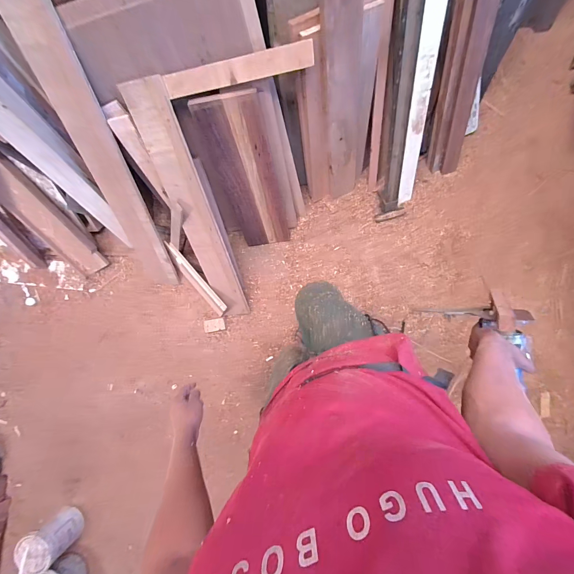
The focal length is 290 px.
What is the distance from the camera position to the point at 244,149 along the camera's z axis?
1080 mm

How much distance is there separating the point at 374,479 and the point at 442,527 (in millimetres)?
48

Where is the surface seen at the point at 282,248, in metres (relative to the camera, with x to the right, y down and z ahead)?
(-0.025, -0.206, 1.566)

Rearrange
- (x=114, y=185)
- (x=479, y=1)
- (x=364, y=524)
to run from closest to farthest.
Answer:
(x=364, y=524), (x=479, y=1), (x=114, y=185)

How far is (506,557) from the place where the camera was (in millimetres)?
135

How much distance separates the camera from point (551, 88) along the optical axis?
4.747 ft

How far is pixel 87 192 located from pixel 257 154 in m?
0.788

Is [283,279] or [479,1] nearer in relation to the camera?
[479,1]

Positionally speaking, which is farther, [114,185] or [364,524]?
[114,185]

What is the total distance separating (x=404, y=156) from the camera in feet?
4.228

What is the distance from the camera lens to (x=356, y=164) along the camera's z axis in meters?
1.349

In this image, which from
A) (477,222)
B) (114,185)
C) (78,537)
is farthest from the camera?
(78,537)

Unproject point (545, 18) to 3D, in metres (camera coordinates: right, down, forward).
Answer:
(1.172, -1.220, 1.313)

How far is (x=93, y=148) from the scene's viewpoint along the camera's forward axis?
1070 mm

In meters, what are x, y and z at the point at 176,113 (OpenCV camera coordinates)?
(-0.382, -0.598, 1.004)

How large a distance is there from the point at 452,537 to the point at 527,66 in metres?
2.061

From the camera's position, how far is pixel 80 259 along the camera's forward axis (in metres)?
1.688

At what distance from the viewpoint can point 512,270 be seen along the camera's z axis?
1.460 m

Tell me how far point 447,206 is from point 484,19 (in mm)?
740

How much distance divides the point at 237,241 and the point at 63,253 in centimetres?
100.2

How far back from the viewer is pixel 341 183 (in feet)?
4.610

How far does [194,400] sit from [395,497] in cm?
55.4

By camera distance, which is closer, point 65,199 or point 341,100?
point 341,100
